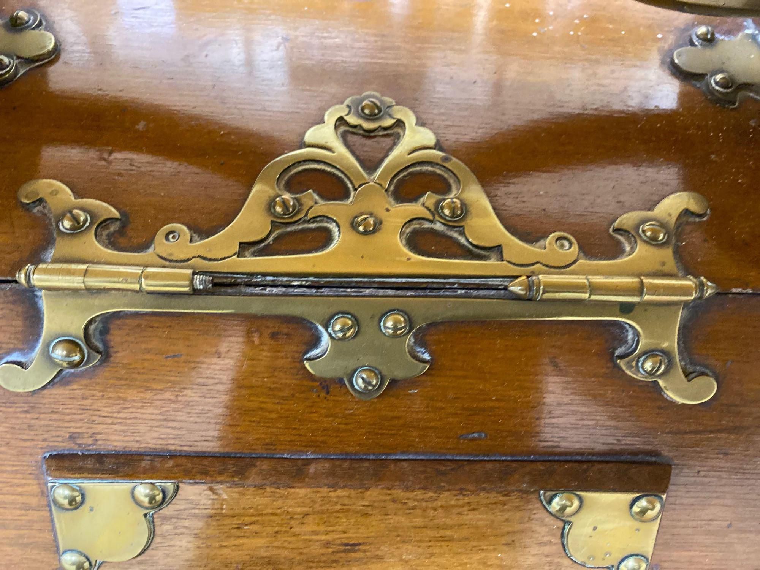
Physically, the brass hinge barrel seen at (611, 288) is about 5.3cm in length.
